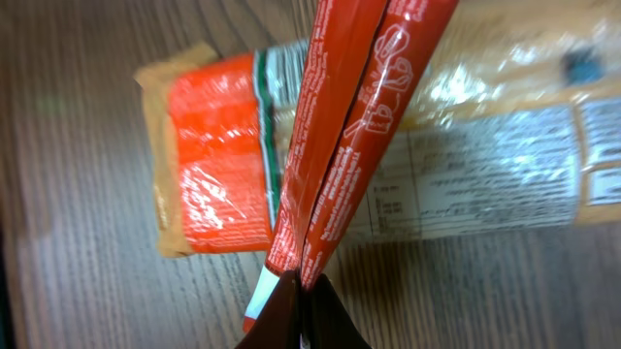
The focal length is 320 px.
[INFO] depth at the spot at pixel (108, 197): 17.6 cm
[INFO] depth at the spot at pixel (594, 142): 9.0 cm
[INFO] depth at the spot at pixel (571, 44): 9.4 cm
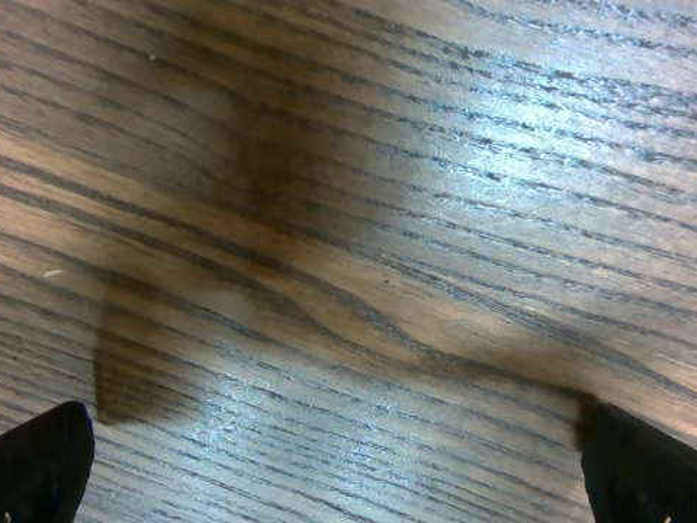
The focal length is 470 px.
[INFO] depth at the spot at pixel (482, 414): 10.0 cm
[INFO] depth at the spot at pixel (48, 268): 9.4 cm
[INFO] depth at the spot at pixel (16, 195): 9.0 cm
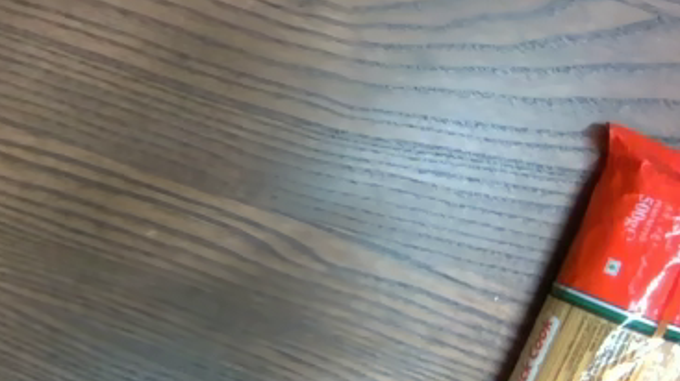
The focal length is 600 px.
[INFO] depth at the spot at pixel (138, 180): 24.8 cm
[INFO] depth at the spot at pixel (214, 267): 25.2 cm
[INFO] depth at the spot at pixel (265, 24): 25.0 cm
